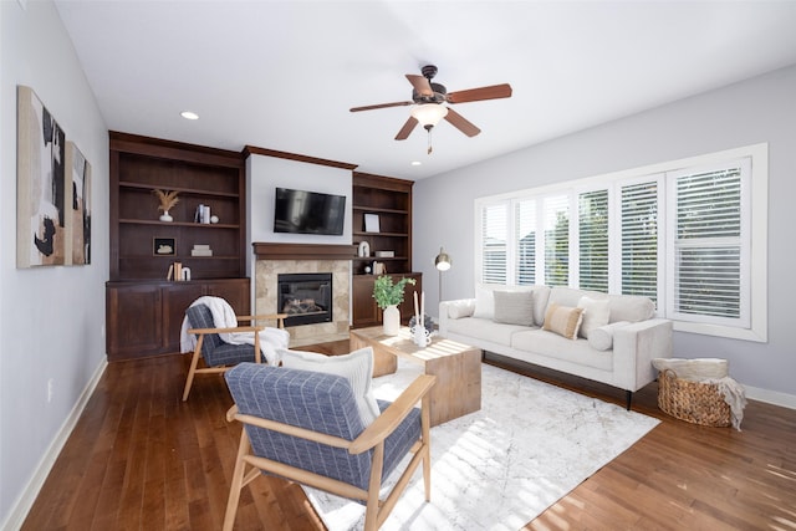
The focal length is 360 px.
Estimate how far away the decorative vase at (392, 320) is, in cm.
330.5
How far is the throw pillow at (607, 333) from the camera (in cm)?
284.8
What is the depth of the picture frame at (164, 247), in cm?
473.0
